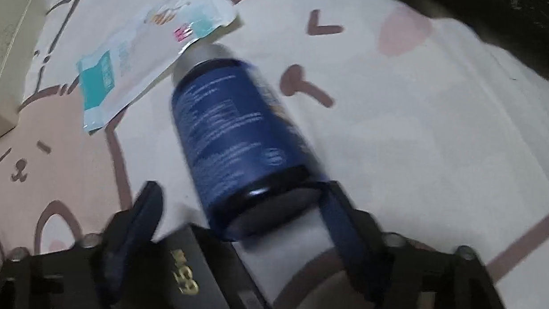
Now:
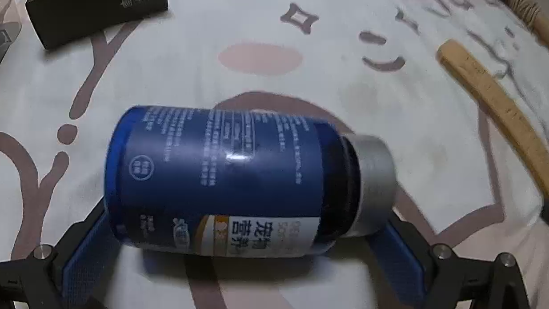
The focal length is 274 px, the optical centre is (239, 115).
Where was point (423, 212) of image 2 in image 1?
out of view
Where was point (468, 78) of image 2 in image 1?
out of view
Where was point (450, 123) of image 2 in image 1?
out of view
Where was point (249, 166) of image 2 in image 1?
out of view
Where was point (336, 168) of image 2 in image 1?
out of view
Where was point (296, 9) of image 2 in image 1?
out of view
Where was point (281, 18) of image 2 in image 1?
out of view
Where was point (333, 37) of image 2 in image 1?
out of view
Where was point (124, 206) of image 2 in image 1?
on the gripper
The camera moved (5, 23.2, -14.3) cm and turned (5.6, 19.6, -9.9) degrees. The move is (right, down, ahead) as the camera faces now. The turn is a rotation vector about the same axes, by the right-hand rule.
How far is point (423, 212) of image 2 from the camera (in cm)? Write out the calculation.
In image 1: out of view, so can't triangulate
Estimated depth ~ 10.7 cm
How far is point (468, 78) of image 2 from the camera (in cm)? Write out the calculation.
In image 1: out of view, so can't triangulate
Estimated depth ~ 15.2 cm
